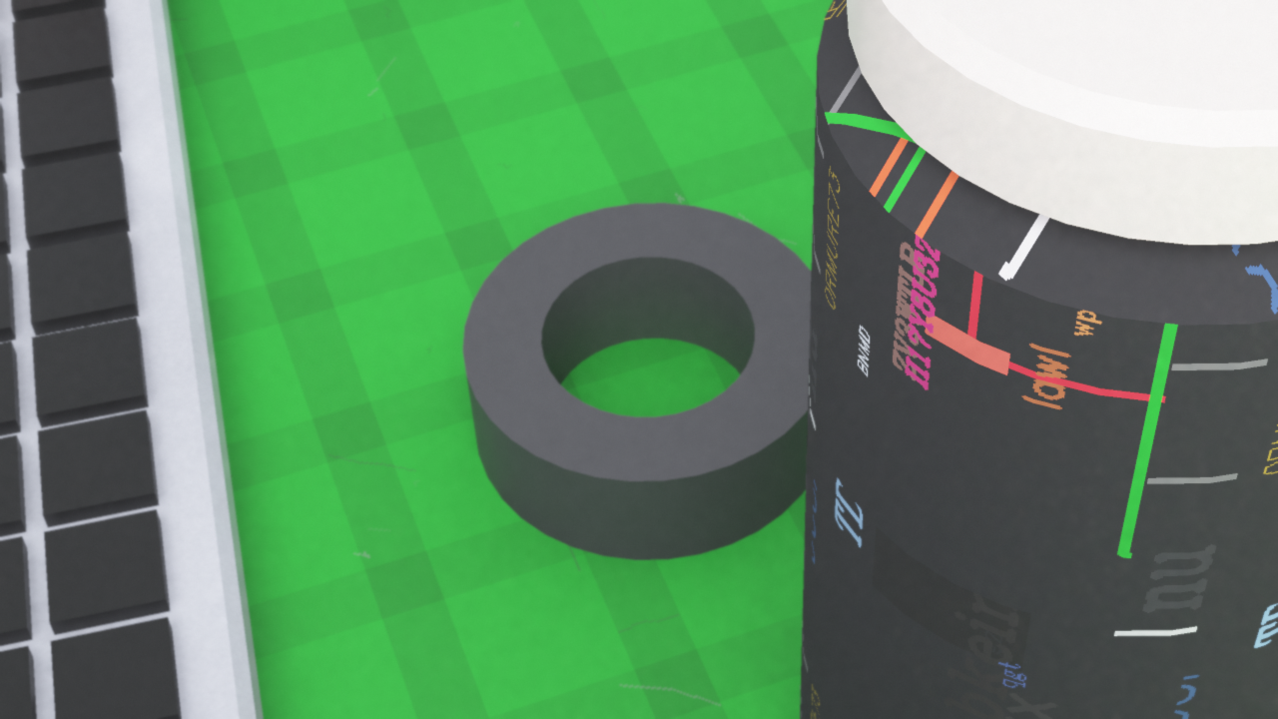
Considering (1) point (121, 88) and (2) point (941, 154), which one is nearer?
(2) point (941, 154)

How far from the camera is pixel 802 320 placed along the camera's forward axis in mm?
333

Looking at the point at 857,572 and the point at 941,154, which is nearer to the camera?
the point at 941,154

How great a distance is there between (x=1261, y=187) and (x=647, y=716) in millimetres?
156

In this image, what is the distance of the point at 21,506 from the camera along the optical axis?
0.318 metres

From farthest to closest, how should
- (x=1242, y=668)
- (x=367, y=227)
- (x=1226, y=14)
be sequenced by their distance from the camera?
(x=367, y=227) > (x=1242, y=668) > (x=1226, y=14)

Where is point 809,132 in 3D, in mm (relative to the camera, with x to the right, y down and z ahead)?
(30, -40, 387)

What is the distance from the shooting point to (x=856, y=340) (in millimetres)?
214

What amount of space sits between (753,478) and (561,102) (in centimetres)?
10.2

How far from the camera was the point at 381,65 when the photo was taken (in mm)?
403

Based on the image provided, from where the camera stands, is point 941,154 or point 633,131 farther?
point 633,131

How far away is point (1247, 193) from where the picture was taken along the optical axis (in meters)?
0.178

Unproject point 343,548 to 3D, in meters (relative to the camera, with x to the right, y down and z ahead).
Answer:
(-0.044, 0.028, 0.332)

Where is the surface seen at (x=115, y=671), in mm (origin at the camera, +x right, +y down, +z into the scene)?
(-70, 42, 298)

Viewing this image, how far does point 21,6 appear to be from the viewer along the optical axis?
391 millimetres

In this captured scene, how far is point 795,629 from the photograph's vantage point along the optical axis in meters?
0.319

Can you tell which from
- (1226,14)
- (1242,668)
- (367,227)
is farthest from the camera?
(367,227)

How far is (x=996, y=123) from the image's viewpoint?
0.594 feet

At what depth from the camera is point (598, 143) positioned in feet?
1.270

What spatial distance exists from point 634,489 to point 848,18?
126mm

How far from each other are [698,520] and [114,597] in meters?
0.083

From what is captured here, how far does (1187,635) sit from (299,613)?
0.483 feet
